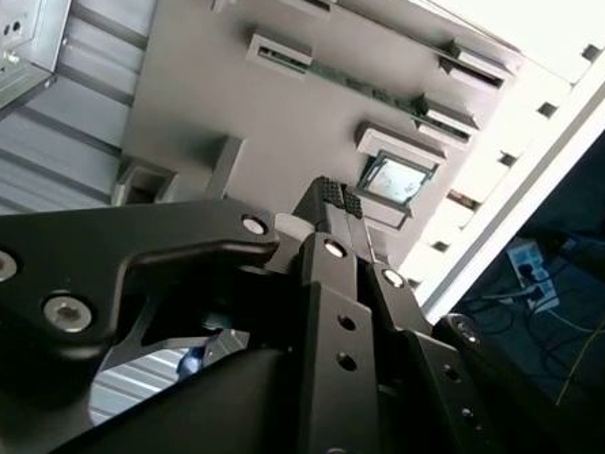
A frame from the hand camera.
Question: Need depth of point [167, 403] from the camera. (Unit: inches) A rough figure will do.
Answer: 3 inches

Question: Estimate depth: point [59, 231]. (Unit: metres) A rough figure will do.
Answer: 0.08 metres

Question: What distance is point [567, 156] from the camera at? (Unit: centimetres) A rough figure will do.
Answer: 36 centimetres

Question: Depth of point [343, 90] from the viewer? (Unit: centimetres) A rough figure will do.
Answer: 34 centimetres

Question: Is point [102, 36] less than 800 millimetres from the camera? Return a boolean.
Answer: true

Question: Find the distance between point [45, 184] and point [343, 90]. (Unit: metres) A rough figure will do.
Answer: 0.23 metres

